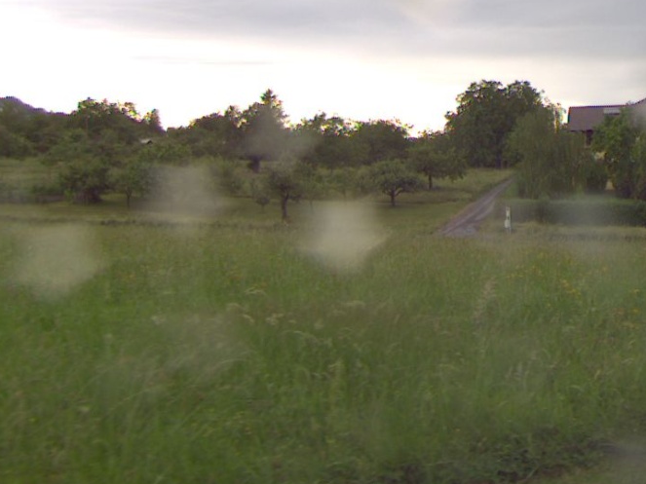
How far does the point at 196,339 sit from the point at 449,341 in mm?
1740

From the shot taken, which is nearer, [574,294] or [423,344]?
[423,344]

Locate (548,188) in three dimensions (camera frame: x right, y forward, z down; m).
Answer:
(18.51, 77.24, -4.16)

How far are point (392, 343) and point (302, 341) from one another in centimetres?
54

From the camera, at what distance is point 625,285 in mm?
9007

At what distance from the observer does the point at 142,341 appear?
5.64m

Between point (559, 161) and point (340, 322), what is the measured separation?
64147 mm

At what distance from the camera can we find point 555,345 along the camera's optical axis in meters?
5.96

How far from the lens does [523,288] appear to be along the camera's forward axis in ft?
28.5

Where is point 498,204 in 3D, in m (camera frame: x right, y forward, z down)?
(12.74, 68.46, -2.55)

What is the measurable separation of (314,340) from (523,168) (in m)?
66.6

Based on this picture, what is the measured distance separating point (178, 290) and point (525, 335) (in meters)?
3.77

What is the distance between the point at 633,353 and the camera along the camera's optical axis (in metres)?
5.78

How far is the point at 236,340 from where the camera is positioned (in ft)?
18.6

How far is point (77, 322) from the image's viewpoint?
6334mm

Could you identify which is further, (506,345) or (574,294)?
(574,294)

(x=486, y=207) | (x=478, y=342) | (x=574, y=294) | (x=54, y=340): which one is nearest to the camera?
(x=54, y=340)

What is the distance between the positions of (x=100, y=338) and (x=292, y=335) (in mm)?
1154

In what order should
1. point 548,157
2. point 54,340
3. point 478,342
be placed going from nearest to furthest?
point 54,340 < point 478,342 < point 548,157

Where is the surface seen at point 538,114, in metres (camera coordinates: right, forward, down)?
(15.46, 67.27, -8.80)

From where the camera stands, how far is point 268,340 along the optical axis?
18.2ft

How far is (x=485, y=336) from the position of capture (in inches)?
225

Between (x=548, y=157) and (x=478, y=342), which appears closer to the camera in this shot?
(x=478, y=342)
